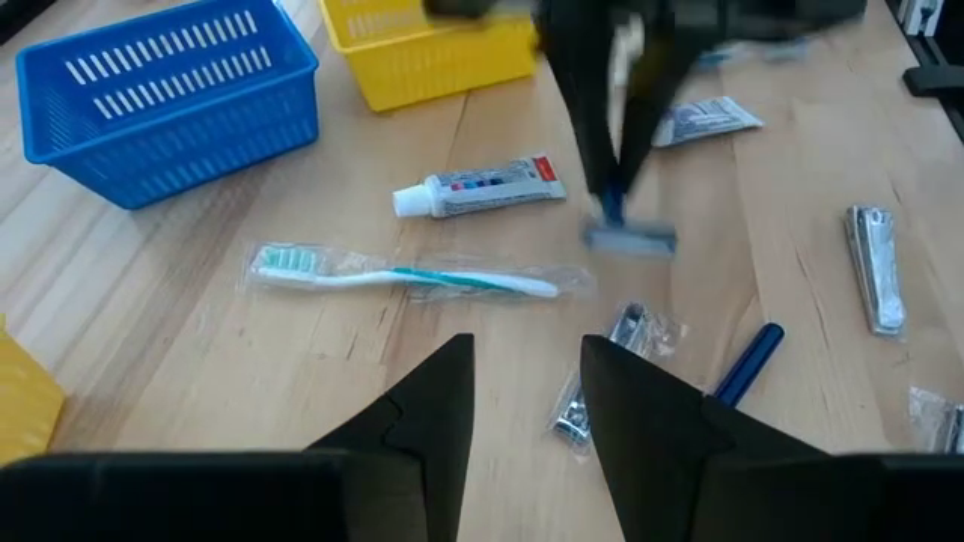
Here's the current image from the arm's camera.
1. In a straight line, how far is the toothbrush at (286, 264) from the fingertips? Answer in a sentence.
It measures 0.19 m.
2. How close are the fingertips to the toothpaste tube at (460, 193), distance-wise? Answer in a sentence.
The fingertips are 0.18 m from the toothpaste tube at (460, 193).
